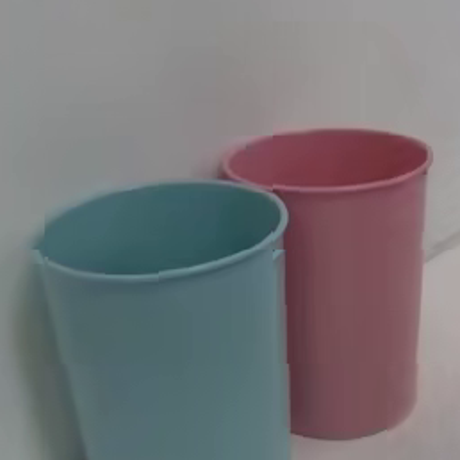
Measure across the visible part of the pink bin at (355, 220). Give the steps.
Physical size ≈ 26.6 cm
Edges: (327, 131), (327, 437)
Size in pixels = 437 - 131 = 306 px
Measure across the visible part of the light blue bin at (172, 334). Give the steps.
Physical size ≈ 14.4 cm
Edges: (66, 372), (286, 368)
Size in pixels = sqrt((286 - 66)^2 + (372 - 368)^2) = 220 px
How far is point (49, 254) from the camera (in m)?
0.467
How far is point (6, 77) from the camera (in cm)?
44.3
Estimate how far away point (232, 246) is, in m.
0.524
